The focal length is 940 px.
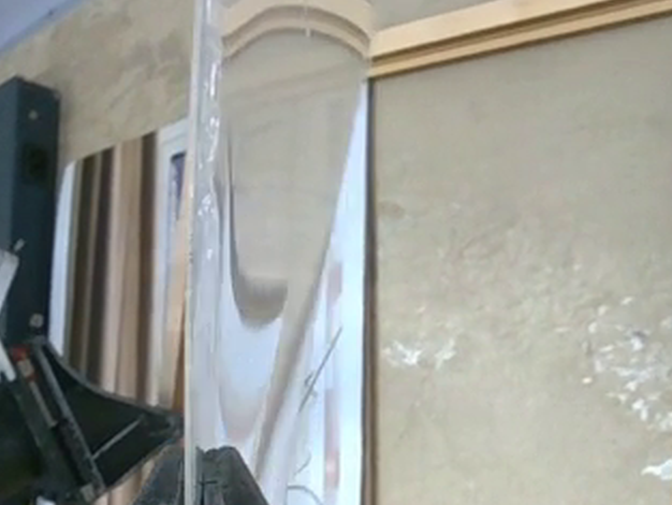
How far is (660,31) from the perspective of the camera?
1.549 ft

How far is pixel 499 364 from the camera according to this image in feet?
1.570

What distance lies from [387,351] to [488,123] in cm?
13.1

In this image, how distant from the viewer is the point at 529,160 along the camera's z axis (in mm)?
497

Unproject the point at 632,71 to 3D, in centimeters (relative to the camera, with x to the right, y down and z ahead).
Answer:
(13.7, -8.3, 47.6)

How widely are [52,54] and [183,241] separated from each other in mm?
269

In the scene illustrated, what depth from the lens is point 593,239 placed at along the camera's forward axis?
0.466m

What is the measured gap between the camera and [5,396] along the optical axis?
48.3 centimetres

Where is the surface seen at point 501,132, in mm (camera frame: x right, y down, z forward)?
(83, -61, 510)

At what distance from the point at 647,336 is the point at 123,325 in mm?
365

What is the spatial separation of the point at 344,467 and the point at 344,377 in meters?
0.051

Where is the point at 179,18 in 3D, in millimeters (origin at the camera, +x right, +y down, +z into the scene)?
(-118, -171, 702)

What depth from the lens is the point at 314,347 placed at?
1.811 feet

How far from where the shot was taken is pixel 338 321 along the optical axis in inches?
21.33

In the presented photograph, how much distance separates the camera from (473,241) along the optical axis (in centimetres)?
50.5

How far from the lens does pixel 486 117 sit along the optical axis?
20.43 inches

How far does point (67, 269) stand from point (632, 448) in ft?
1.481
